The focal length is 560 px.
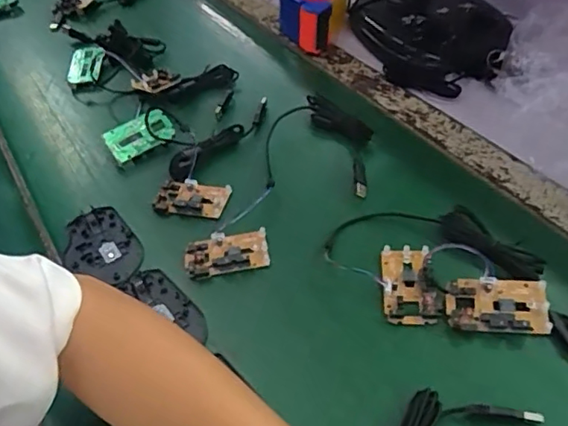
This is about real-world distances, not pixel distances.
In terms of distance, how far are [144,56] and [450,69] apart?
0.442m

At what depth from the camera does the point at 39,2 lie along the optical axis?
105.4 centimetres

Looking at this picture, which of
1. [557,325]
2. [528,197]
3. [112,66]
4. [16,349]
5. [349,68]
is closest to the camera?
[16,349]

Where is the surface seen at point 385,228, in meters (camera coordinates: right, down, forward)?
(0.099, 0.015, 0.549)

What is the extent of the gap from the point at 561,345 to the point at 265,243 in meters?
0.268

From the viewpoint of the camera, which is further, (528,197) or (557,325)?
(528,197)

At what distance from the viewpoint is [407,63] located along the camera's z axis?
736 mm

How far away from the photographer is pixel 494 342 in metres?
0.454

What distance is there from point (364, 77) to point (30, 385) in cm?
57.2

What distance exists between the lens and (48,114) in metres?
0.785

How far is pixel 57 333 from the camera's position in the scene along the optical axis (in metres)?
0.337

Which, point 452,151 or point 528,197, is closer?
point 528,197

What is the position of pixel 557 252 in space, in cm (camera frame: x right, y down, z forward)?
(24.5, 3.5, 50.2)

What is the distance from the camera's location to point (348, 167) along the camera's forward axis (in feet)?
2.025

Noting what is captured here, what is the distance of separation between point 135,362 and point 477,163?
1.389ft

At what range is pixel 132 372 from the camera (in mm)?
340

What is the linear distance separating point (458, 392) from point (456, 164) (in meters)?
0.265

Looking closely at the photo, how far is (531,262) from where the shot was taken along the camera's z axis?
1.607ft

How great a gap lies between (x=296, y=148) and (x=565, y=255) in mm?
301

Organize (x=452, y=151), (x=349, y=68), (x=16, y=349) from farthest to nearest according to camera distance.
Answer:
(x=349, y=68) → (x=452, y=151) → (x=16, y=349)

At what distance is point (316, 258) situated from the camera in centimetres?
53.0

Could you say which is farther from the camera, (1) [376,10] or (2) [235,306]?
(1) [376,10]

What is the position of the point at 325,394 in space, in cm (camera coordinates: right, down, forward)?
(3.3, 14.6, 45.1)
